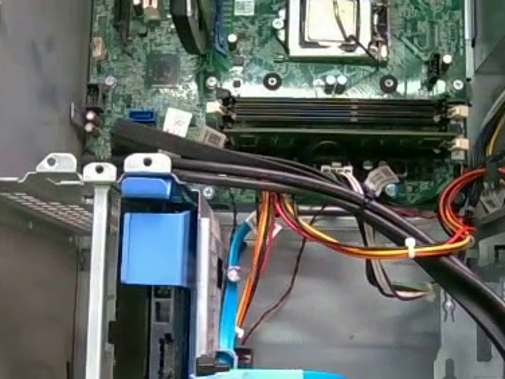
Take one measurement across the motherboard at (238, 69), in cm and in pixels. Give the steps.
Real size ≈ 24.3 cm
Edges: (90, 69), (466, 69)
Size in the image = 466 - 90 = 376 px
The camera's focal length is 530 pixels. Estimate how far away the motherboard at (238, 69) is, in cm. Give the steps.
Depth = focal length · real size / size in the image = 530 · 24.3 / 376 = 34.3 cm
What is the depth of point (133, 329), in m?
0.193
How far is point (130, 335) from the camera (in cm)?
19.3
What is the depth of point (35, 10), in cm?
27.6
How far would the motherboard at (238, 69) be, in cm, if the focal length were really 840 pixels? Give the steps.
Depth = focal length · real size / size in the image = 840 · 24.3 / 376 = 54.3 cm
